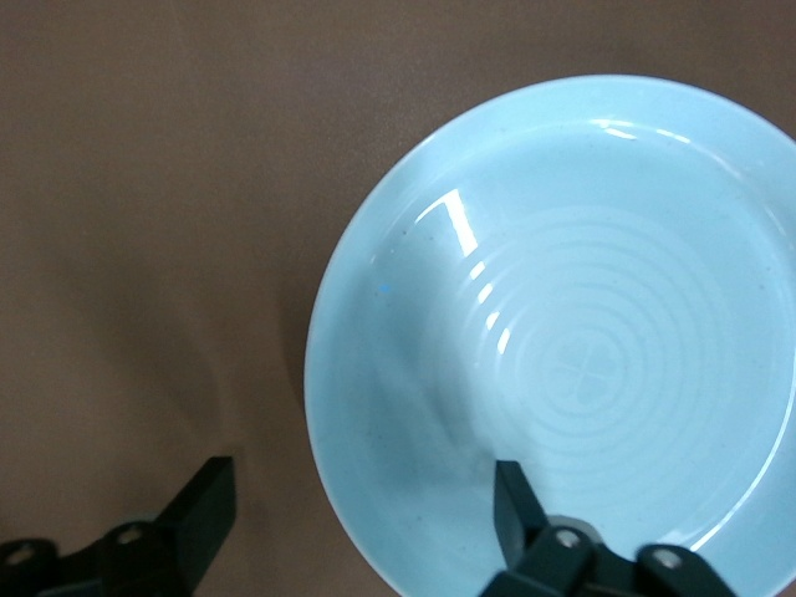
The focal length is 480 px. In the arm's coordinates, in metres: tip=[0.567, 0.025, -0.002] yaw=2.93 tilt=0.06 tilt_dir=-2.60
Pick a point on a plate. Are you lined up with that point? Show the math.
Plate: at (585, 361)
Going straight down, the gripper lands at: (369, 475)
Error right in the image ~ 0.074 m
Error up in the image ~ 0.037 m
Image right, in the arm's axes = (cos(yaw), sin(yaw)) = (cos(2.93), sin(2.93)) = (-0.978, 0.210)
Image up, in the arm's axes = (-sin(yaw), cos(yaw)) = (-0.210, -0.978)
Move = error right * image right + error up * image up = 0.074 * (-0.978, 0.210) + 0.037 * (-0.210, -0.978) = (-0.080, -0.021) m
Goal = tip + move = (0.567, 0.025) + (-0.080, -0.021) = (0.487, 0.004) m
Distance to move = sqrt((-0.080)**2 + (-0.021)**2) = 0.083 m
Lined up (within 0.02 m)? 0.083 >= 0.02, so no
